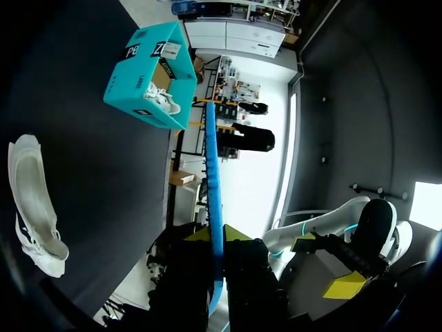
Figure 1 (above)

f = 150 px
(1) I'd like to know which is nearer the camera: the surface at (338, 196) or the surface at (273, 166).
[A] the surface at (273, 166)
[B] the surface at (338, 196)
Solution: [B]
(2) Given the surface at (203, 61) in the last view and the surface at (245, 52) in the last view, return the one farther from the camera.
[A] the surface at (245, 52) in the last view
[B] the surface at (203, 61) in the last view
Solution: [B]
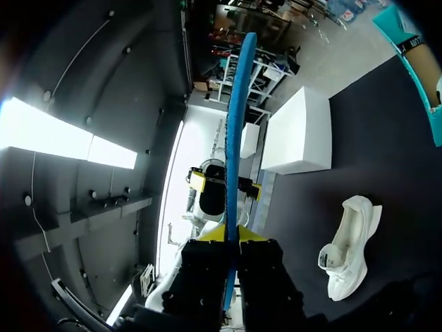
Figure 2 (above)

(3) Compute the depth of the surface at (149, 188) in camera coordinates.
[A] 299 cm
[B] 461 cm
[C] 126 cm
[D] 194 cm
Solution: [B]
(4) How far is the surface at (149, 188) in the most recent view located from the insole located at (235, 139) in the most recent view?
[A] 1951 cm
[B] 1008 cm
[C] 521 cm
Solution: [C]
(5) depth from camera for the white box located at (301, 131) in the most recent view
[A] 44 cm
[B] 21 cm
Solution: [A]
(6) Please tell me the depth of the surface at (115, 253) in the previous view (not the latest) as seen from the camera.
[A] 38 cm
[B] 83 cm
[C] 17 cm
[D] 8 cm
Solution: [A]
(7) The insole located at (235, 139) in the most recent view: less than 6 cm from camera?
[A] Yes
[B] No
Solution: [B]
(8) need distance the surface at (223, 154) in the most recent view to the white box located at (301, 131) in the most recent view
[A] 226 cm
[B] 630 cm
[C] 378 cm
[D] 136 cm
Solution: [C]
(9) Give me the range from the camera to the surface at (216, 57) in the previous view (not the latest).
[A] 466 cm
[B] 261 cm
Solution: [B]
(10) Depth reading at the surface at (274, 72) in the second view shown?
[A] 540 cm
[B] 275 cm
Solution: [B]
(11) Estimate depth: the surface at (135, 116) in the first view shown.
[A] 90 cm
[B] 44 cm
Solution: [B]
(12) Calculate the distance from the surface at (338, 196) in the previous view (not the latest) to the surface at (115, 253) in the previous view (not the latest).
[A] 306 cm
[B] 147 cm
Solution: [A]
